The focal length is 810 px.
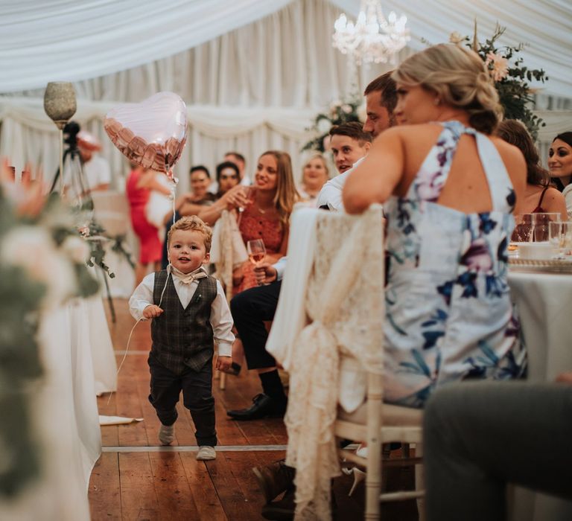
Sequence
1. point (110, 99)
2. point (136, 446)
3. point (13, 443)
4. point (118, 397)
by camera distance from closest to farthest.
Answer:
point (13, 443), point (136, 446), point (118, 397), point (110, 99)

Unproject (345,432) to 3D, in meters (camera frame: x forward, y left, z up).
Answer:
(2.02, -0.15, -0.43)

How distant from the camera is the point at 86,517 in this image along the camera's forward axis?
210cm

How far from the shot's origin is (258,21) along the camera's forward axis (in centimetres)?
970

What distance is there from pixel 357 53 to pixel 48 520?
6220 millimetres

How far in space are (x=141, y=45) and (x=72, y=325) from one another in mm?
4805

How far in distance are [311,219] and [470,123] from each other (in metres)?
0.48

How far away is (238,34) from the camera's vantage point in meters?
9.68

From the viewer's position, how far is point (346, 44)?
7.30 metres

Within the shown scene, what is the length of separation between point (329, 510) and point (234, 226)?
2885 millimetres

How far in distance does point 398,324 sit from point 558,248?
82 centimetres

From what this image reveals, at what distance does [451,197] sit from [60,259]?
1.00 m

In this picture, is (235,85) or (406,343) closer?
(406,343)

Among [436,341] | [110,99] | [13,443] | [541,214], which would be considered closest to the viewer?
[13,443]

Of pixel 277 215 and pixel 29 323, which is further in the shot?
pixel 277 215

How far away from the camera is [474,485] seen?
5.17 feet

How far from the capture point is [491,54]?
425 cm

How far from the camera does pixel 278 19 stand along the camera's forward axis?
9.76m

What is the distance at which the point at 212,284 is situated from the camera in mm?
3244

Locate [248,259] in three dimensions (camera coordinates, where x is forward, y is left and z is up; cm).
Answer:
(473, 22, 1)

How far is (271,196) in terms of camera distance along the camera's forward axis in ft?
15.9

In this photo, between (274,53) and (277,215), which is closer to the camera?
(277,215)

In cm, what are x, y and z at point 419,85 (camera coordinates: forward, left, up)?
(206, -34, 44)
